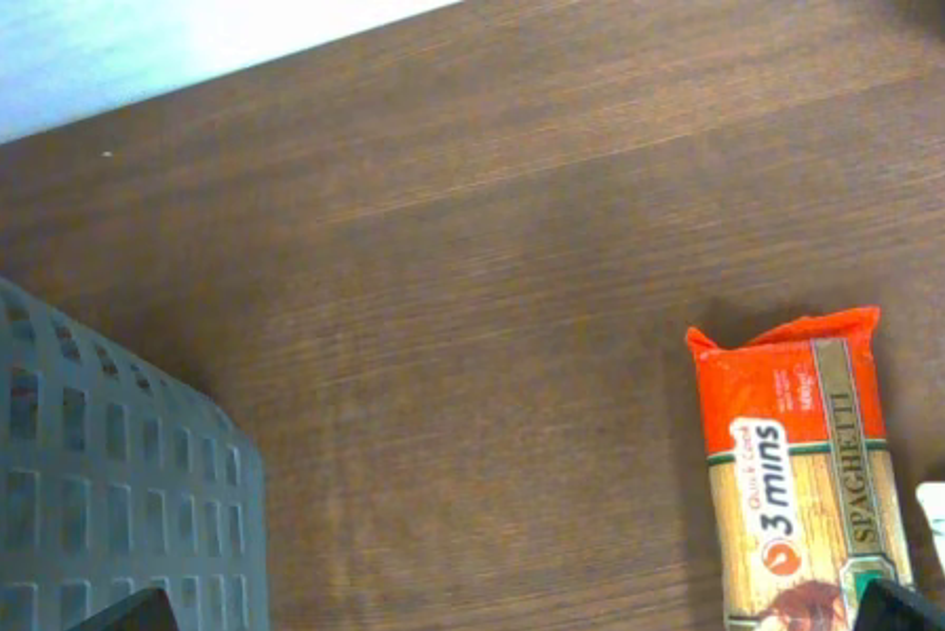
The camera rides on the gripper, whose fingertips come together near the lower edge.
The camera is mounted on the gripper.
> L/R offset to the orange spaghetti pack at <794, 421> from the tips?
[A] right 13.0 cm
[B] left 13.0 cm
[A] right 13.0 cm
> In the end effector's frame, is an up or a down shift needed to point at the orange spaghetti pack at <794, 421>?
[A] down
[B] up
[A] down
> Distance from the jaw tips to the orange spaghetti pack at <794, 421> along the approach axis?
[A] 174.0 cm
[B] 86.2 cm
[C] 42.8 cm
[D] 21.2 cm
[D] 21.2 cm
